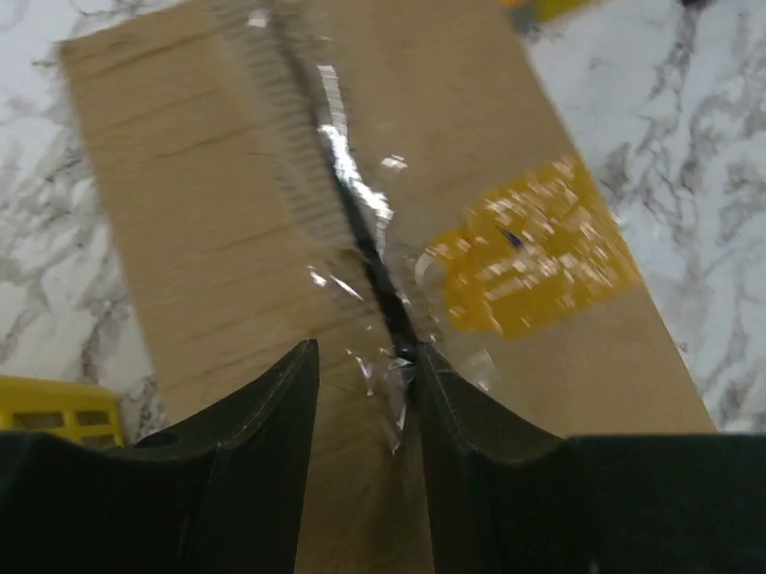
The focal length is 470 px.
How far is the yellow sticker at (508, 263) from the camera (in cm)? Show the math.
Physical size ≈ 6.1 cm
Opposite edges: (443, 294), (610, 215)
Apparent size = sqrt((610 - 443)^2 + (294 - 215)^2) = 185 px
Depth = focal length * physical size / apparent size = 470 * 6.1 / 185 = 15.5 cm
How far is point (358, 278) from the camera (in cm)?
15.5
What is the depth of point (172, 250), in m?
0.165
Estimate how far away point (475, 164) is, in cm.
15.6
